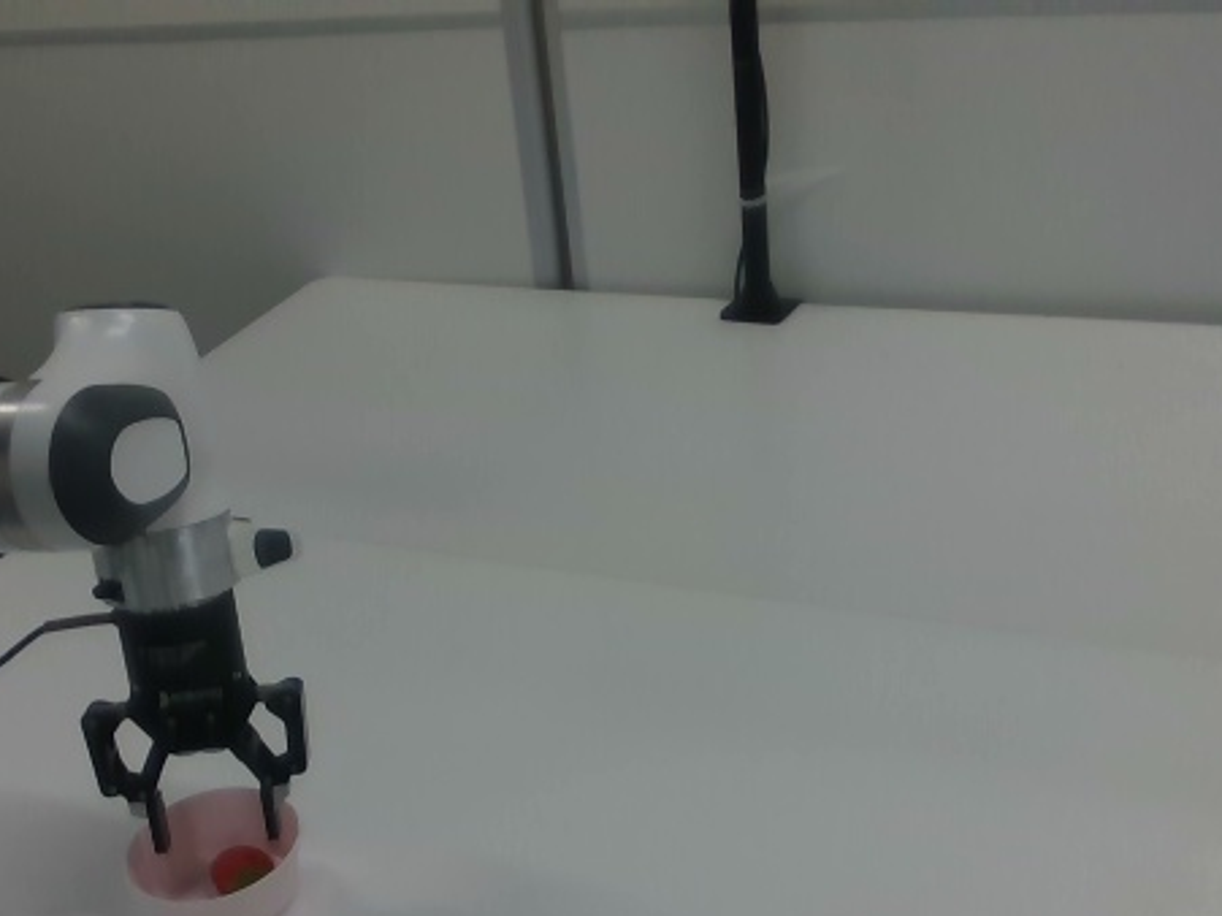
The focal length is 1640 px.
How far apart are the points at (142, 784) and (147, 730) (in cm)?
3.8
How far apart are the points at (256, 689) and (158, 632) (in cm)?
7.9
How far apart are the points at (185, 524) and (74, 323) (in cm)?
13.3
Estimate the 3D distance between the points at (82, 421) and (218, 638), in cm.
18.8
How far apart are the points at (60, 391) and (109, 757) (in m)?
0.268
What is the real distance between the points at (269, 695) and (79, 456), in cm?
23.3
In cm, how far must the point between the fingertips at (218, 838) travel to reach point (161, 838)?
3.7
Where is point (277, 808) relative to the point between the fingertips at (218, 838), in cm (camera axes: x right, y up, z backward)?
4.2, 2.1, 1.3
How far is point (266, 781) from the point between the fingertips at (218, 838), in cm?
6.0
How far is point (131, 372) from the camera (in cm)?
94.4
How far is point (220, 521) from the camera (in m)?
1.017
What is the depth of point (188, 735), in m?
1.061
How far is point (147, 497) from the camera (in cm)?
92.3
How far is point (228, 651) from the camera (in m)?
1.038
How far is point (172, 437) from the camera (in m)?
0.947
